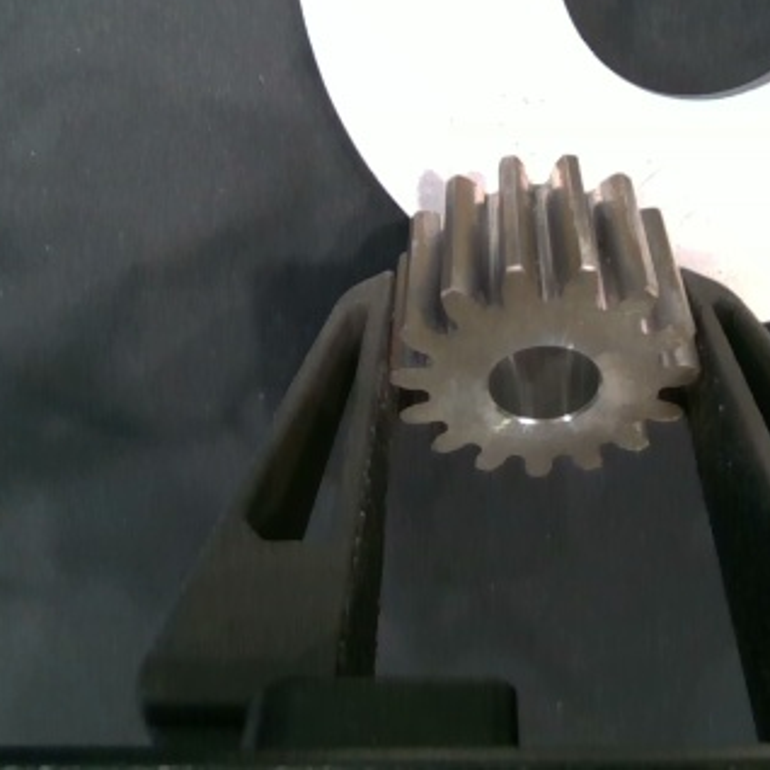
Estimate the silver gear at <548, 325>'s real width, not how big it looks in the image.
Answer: 3.7 cm
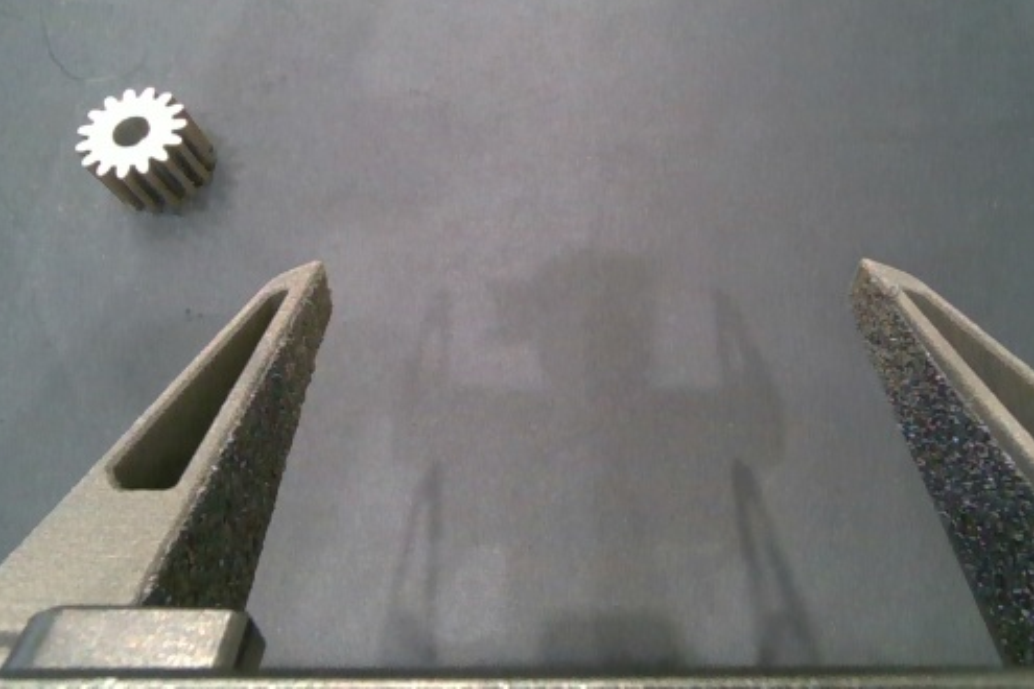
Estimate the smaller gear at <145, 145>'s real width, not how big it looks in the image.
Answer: 4.5 cm
